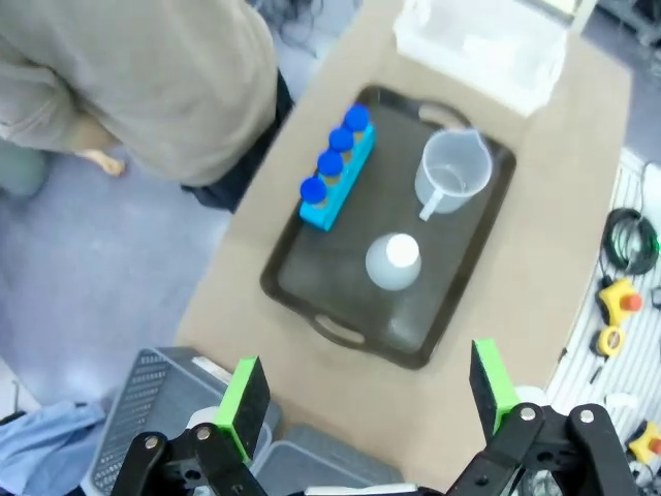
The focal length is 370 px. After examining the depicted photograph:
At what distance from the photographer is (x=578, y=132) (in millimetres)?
578

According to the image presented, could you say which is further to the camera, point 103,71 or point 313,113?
point 313,113

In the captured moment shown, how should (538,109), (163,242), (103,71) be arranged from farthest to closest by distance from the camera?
(163,242) → (538,109) → (103,71)

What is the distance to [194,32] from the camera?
1.360 feet

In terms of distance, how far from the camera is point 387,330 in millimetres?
565

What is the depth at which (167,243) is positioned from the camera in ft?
5.224

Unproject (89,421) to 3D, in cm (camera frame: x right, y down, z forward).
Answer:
(-103.9, 71.1, 124.7)

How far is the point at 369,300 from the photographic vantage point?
0.573m

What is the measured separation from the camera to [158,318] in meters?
1.555

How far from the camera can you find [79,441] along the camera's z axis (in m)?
1.151

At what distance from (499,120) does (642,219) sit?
451 millimetres

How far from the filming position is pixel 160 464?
0.087 meters

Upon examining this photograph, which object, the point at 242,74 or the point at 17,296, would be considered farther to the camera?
the point at 17,296

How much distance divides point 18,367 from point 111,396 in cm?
79.1

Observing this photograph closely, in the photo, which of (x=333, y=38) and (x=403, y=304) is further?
(x=333, y=38)

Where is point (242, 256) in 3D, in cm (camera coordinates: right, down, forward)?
(-14.8, 0.4, 60.2)

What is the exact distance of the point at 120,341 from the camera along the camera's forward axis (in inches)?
61.22

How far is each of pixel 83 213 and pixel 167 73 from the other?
1.641 m

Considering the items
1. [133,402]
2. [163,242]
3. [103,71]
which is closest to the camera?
[103,71]

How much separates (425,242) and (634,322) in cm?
58.1

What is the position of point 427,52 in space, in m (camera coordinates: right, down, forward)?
(0.162, -0.347, 0.567)

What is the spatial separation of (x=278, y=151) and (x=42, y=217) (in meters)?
1.898

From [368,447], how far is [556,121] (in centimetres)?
66.6
